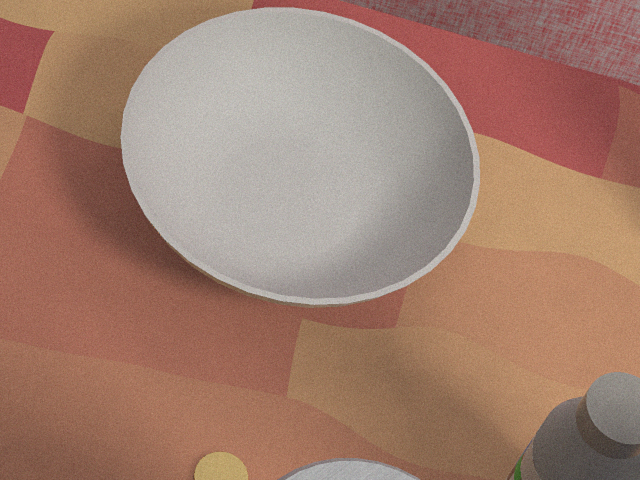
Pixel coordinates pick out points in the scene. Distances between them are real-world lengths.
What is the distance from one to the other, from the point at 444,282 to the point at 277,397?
0.10 metres

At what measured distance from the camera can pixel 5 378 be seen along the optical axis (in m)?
0.68

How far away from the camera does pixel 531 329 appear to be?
0.74 m

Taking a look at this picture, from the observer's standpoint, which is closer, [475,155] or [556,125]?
[475,155]

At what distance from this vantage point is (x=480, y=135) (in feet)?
2.61

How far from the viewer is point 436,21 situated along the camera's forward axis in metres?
1.03

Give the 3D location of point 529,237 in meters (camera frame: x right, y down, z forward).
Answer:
(0.101, -0.001, 0.768)

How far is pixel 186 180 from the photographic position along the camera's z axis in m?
0.74

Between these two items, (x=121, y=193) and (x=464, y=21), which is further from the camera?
(x=464, y=21)

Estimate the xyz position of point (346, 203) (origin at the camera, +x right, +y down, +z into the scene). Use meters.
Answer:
(0.013, -0.017, 0.755)

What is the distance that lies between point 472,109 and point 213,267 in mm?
178

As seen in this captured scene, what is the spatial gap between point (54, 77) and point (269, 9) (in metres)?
0.11

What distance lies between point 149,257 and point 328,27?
5.65 inches

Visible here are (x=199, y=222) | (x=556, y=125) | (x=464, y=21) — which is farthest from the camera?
(x=464, y=21)

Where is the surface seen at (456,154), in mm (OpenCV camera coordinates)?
(64, -40, 744)

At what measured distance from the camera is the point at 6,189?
2.397 ft

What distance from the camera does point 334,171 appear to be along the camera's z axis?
30.07 inches

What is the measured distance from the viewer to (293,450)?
0.69m

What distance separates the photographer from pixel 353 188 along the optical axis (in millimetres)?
760

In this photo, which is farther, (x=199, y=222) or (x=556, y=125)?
(x=556, y=125)

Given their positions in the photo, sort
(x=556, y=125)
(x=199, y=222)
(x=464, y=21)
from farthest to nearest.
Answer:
(x=464, y=21), (x=556, y=125), (x=199, y=222)

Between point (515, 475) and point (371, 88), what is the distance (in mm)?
217

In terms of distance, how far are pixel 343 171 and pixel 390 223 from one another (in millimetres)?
37
